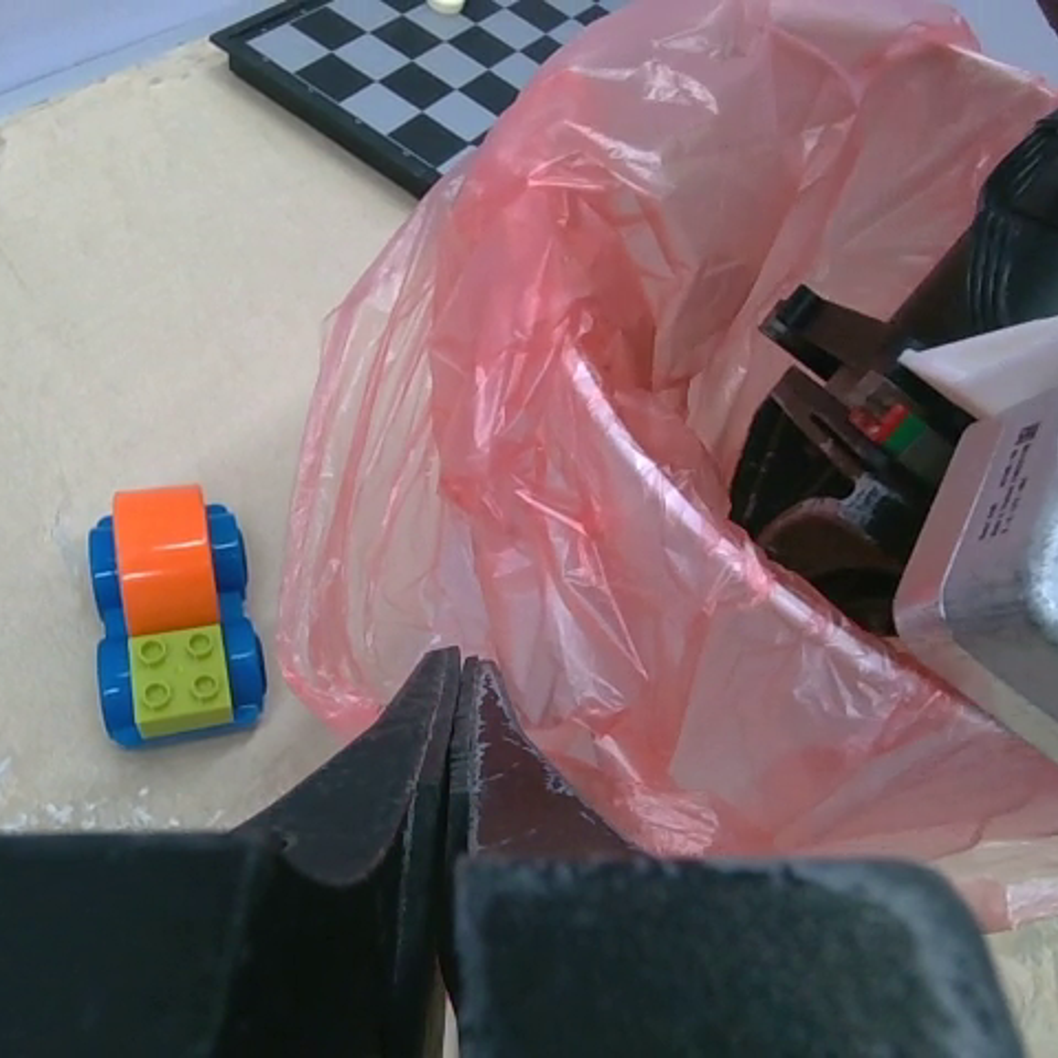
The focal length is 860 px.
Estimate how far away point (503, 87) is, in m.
0.550
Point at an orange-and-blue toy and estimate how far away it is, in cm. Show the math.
Position in the image: (181, 677)
Opposite edges: (159, 487), (189, 739)
Span in pixels = √((189 - 159)² + (739 - 487)²) = 254 px
Physical span ≈ 9.3 cm
Distance = focal length × physical span / span in pixels = 860 × 9.3 / 254 = 31.5 cm
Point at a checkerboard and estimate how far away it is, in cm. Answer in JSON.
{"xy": [408, 82], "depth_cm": 52.9}
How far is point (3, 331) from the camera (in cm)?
39.6
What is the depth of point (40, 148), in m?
0.458
